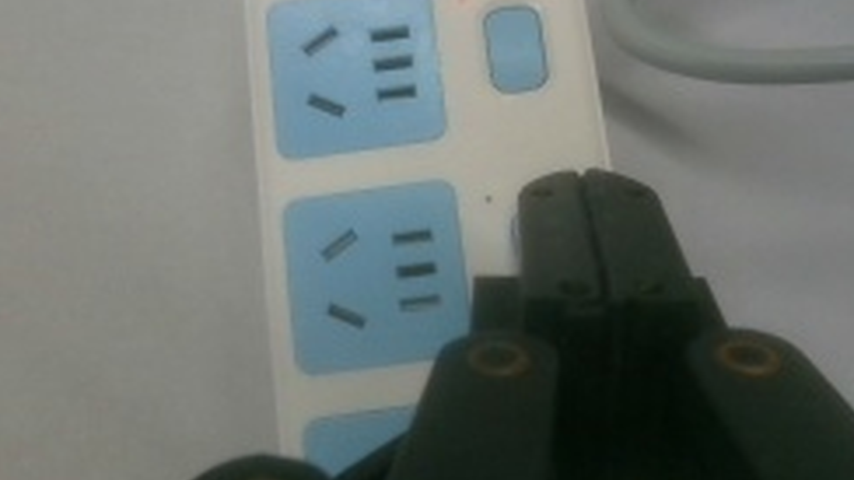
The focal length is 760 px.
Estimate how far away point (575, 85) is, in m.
0.154
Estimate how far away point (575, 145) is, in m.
0.152
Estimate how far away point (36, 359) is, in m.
0.174
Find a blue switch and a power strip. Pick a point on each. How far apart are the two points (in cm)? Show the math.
Blue switch: pixel (519, 47), depth ~ 15.5 cm
Power strip: pixel (358, 166), depth ~ 15.0 cm
Difference in the image plane ~ 4.0 cm
Depth difference = 15.5 - 15.0 = 0.5 cm
Distance = sqrt(difference in the image plane**2 + depth difference**2) = sqrt(4.0**2 + 0.5**2) = 4.0 cm
